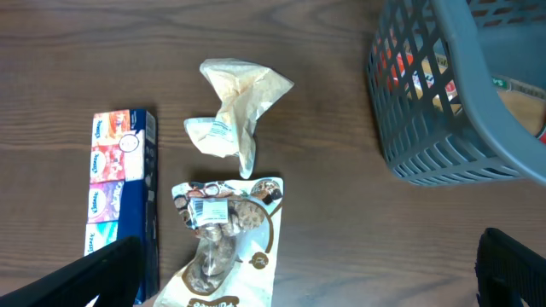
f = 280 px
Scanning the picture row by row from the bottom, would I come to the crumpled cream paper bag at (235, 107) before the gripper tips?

No.

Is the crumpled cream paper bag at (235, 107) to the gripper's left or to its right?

Left.

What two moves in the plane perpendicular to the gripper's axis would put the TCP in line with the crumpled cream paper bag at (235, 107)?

5.7 cm to the left and 4.4 cm down.

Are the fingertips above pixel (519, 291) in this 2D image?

Yes.

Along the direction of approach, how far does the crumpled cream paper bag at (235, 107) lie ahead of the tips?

31.7 cm.

